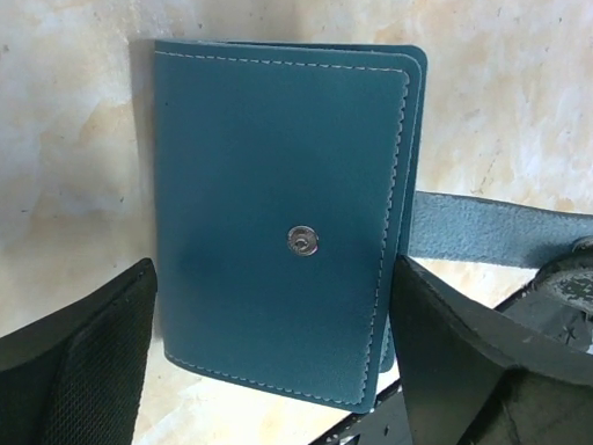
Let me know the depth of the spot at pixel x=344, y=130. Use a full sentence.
Measured from the camera, the spot at pixel x=344, y=130 is 13.0 cm away.
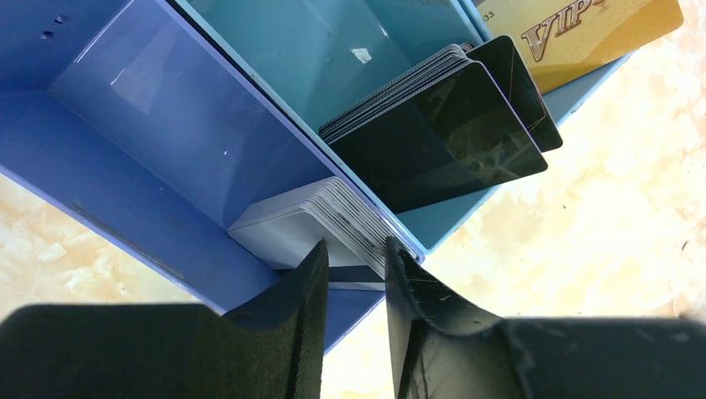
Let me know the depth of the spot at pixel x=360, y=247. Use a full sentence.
Measured from the camera, the spot at pixel x=360, y=247 is 14.5 cm away.
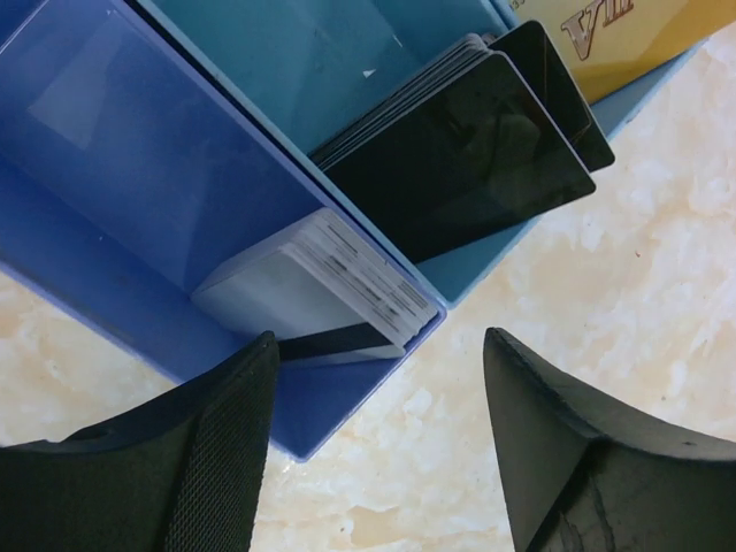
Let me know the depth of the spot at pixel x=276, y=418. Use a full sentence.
Measured from the camera, the spot at pixel x=276, y=418 is 17.5 cm away.
